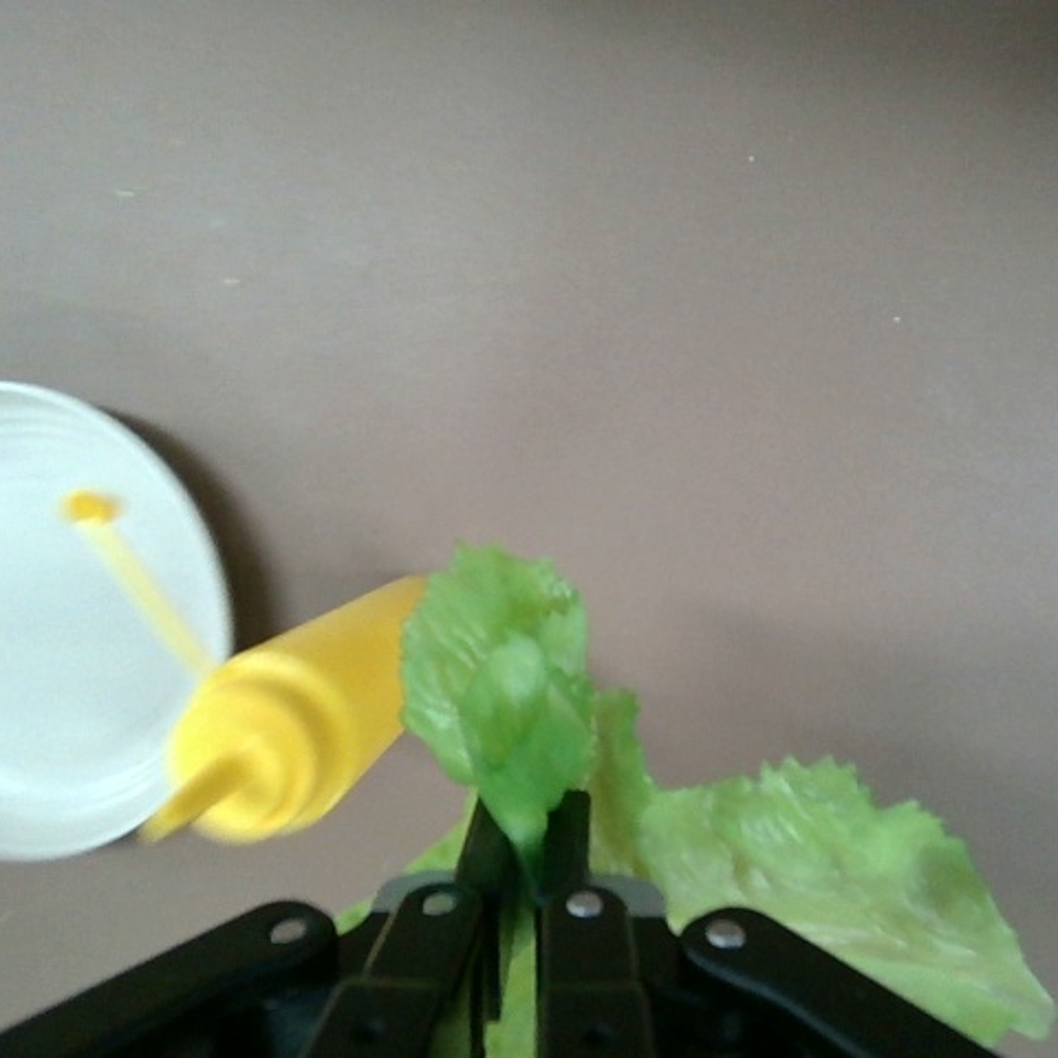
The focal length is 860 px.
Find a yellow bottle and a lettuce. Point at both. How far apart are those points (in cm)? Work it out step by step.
Yellow bottle: at (287, 726), depth ≈ 20.5 cm
Lettuce: at (792, 843), depth ≈ 16.8 cm
Gap across the image ≈ 11.4 cm
Depth gap = 20.5 − 16.8 = 3.7 cm
Straight-line distance = √(gap across the image² + depth gap²) = √(11.4² + 3.7²) = 12.0 cm
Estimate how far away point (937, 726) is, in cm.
33.2
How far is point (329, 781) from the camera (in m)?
0.215
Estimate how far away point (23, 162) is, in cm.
35.3
